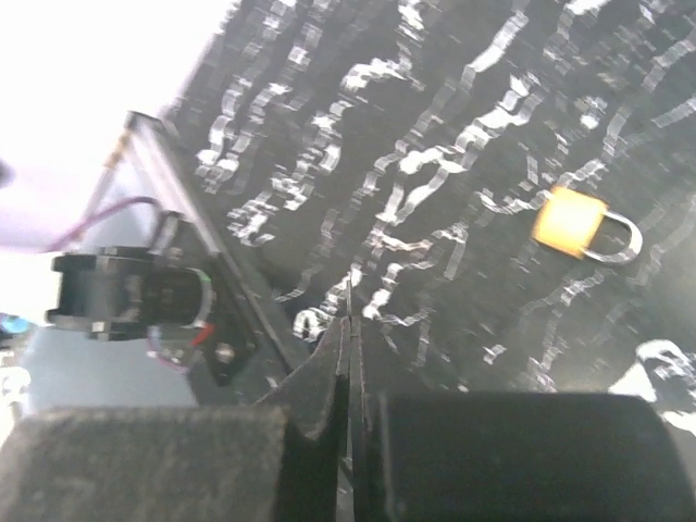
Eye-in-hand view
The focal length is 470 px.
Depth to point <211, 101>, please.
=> It's about 569 mm away.
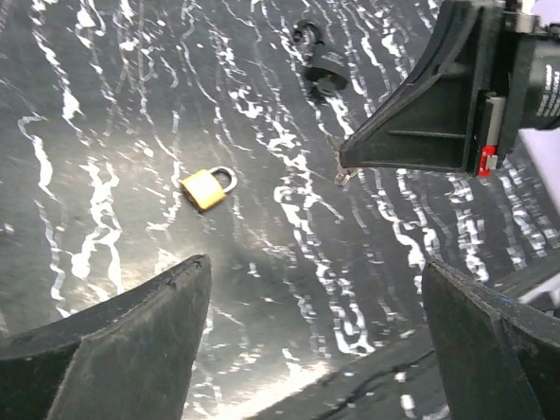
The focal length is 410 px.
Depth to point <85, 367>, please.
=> It's about 76 mm away.
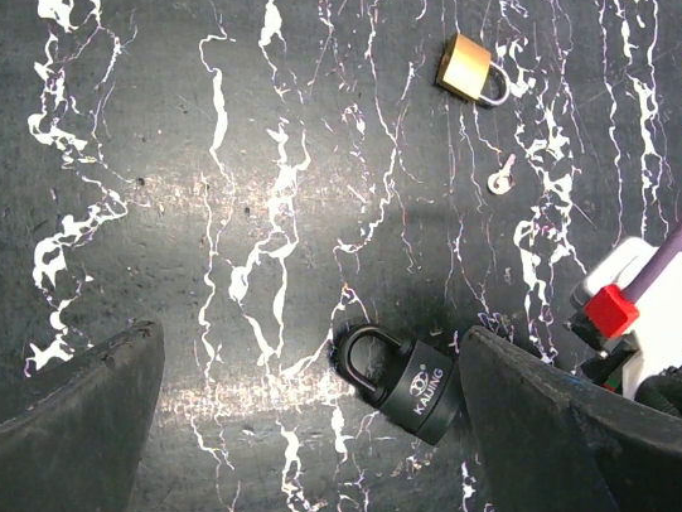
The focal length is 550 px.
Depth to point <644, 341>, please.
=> It's about 264 mm away.
